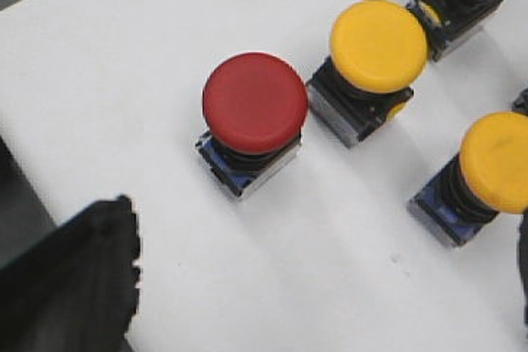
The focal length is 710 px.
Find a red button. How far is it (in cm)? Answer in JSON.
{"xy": [256, 103], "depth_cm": 25.4}
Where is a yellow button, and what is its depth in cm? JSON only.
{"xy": [509, 157], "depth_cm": 25.9}
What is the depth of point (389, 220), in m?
0.32
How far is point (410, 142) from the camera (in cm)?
33.6
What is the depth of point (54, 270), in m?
0.09
